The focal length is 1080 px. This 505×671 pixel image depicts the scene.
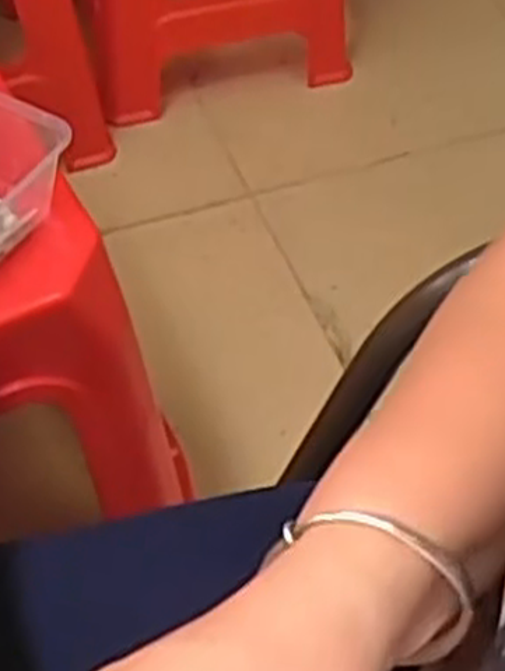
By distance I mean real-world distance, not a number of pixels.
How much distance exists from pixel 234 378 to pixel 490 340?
807 millimetres

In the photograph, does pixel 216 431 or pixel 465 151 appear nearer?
pixel 216 431

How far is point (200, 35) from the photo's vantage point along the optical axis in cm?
135.0

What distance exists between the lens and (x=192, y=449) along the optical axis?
1120 millimetres

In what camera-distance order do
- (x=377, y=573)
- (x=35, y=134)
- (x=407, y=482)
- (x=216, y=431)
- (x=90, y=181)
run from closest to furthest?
(x=377, y=573)
(x=407, y=482)
(x=35, y=134)
(x=216, y=431)
(x=90, y=181)

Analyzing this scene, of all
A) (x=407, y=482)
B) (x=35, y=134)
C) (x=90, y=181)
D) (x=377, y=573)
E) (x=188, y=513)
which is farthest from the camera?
(x=90, y=181)

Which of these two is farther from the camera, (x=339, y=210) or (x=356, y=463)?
(x=339, y=210)

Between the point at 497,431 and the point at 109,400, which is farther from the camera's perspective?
the point at 109,400

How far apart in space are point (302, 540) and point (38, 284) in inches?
15.99

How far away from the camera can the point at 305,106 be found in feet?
4.713

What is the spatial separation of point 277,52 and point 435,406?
44.93 inches

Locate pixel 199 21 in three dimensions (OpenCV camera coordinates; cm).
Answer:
(-6.6, -39.4, 133.4)

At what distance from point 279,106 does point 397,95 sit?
0.523ft

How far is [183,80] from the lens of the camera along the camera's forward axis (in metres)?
1.459

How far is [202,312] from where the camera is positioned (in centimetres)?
123.4

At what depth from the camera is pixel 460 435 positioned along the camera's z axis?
0.343 meters

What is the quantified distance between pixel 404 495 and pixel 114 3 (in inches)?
44.02

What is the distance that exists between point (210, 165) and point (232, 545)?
87.0cm

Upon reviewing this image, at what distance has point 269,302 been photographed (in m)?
1.253

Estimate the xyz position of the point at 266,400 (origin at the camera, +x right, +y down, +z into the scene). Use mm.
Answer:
(15, 69, 1155)

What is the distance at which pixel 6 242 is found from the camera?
66.6 cm

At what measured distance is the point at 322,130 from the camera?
1407mm

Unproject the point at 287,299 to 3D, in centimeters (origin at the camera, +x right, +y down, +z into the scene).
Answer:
(4.1, -4.2, 126.3)
